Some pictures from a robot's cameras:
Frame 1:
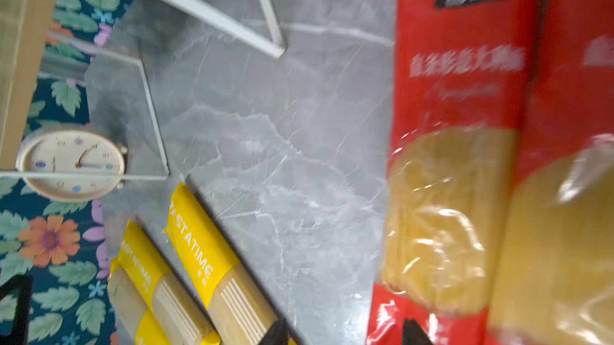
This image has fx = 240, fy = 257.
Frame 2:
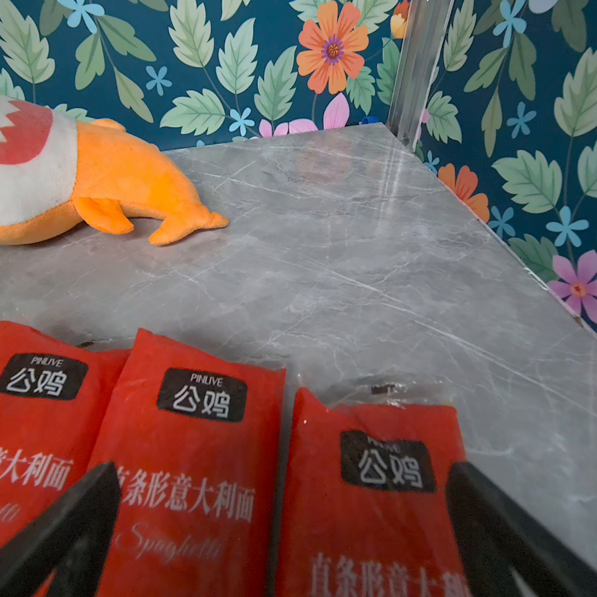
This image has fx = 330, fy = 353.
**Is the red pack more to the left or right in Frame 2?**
left

